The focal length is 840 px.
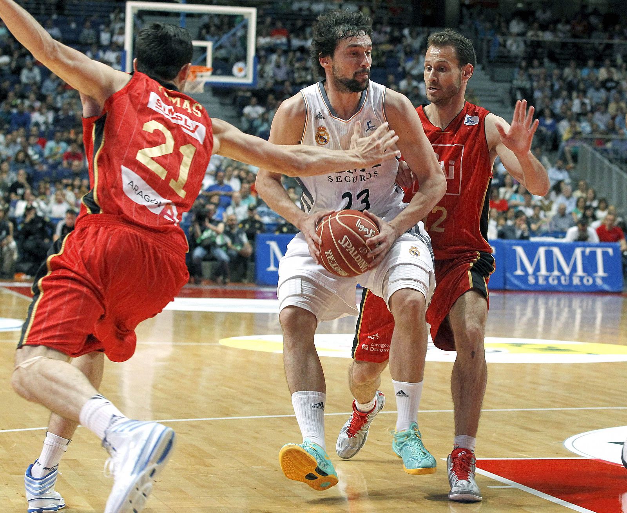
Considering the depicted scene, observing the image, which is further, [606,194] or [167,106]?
[606,194]

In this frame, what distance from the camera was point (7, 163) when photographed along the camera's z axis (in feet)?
56.1

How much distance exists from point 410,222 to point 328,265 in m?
0.51

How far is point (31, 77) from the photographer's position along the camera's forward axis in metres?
20.8

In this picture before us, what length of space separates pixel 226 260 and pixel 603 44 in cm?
1529

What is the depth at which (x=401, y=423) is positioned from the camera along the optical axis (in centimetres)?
407

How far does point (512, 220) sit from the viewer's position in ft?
55.5

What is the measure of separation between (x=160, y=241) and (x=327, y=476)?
1231mm

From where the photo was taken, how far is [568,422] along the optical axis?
5.40 metres

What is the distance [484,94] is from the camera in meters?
23.7

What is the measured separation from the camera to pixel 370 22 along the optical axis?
4.37 meters

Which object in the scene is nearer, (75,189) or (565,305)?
(565,305)

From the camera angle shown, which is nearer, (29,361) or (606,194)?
(29,361)

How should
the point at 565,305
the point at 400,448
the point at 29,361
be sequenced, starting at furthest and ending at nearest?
the point at 565,305 → the point at 400,448 → the point at 29,361

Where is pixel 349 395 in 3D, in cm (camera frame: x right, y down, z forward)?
(27, 103, 621)

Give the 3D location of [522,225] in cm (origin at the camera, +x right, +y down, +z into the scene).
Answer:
(413, -61, 1661)

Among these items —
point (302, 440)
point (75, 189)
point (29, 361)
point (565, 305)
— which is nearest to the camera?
point (29, 361)

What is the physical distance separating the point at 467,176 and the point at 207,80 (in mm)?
11380

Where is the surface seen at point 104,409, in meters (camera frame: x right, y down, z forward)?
(-0.71, 0.51, 2.83)

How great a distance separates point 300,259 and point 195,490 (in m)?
1.24

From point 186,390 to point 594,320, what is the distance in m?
7.45

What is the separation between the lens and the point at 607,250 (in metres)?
16.5

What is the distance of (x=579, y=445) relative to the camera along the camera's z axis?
15.7ft
